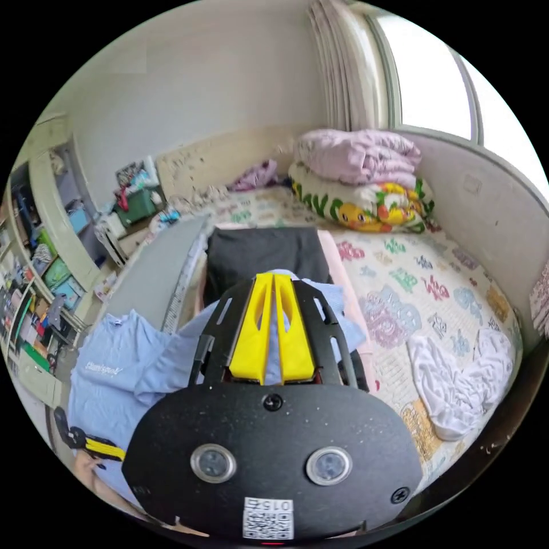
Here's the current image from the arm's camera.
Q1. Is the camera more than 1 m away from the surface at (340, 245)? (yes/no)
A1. No.

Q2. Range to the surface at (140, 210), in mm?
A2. I'd say 1195 mm.

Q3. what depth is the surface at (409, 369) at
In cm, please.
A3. Roughly 25.4 cm.

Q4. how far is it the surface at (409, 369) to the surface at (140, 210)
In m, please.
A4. Around 2.100 m, point to point.

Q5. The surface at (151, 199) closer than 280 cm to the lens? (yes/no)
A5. Yes.

